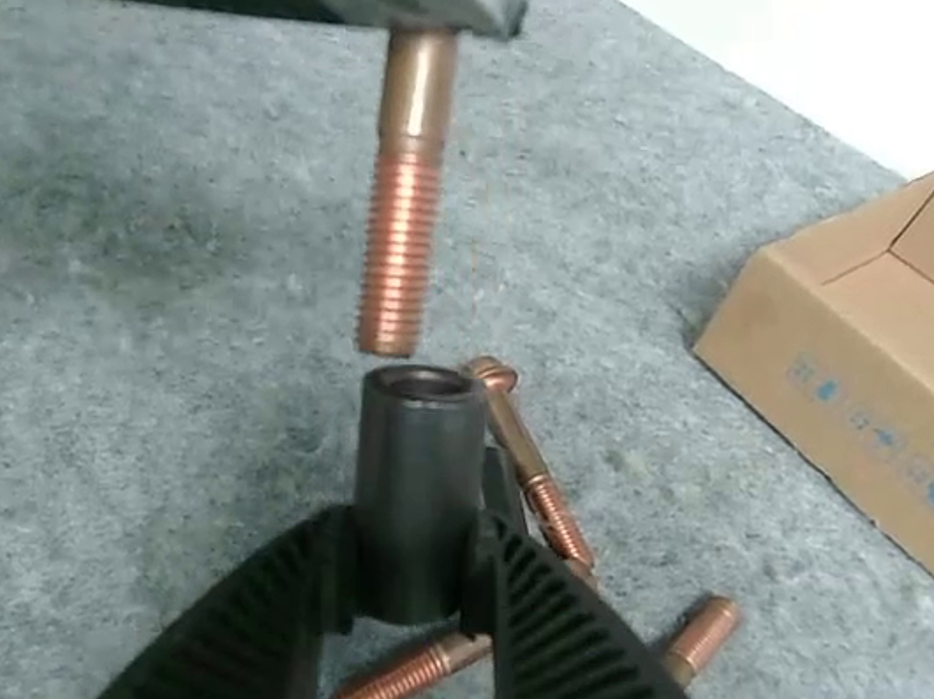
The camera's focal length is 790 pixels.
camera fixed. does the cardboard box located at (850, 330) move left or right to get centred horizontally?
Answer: left
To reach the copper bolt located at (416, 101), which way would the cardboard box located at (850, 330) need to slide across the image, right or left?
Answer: left
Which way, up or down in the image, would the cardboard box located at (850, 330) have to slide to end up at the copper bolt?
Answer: up
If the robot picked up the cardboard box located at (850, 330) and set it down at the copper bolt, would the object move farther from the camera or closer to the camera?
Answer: closer
